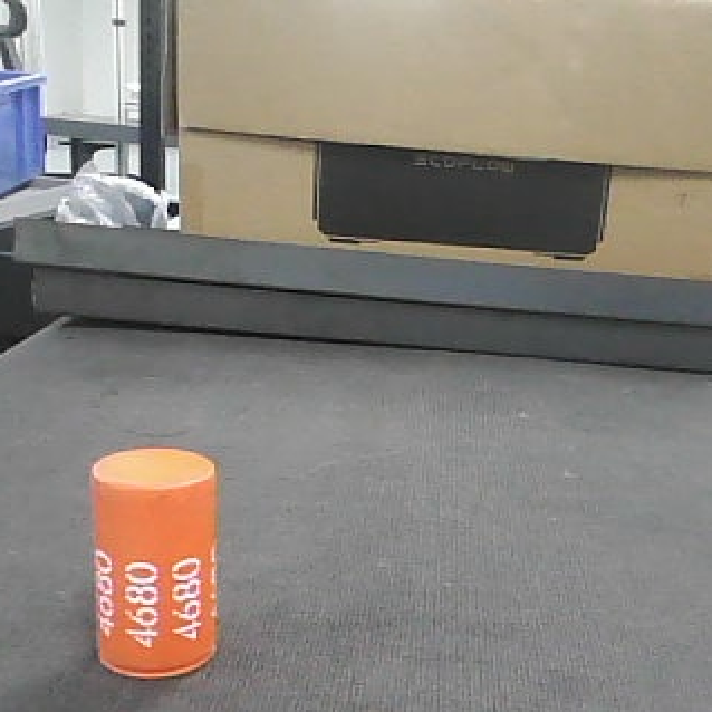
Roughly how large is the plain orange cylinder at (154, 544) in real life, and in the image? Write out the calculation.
True span ≈ 8.6 cm
Endpoints: (154, 449), (154, 677)
Span in pixels = 677 - 449 = 228 px
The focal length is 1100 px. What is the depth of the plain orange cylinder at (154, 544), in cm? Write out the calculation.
Depth = focal length × true span / span in pixels = 1100 × 8.6 / 228 = 41.5 cm
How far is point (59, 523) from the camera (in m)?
0.552
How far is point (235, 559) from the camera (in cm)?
52.4
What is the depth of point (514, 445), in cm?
71.7
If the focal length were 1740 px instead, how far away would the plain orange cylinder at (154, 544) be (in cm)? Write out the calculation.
Depth = focal length × true span / span in pixels = 1740 × 8.6 / 228 = 65.6 cm
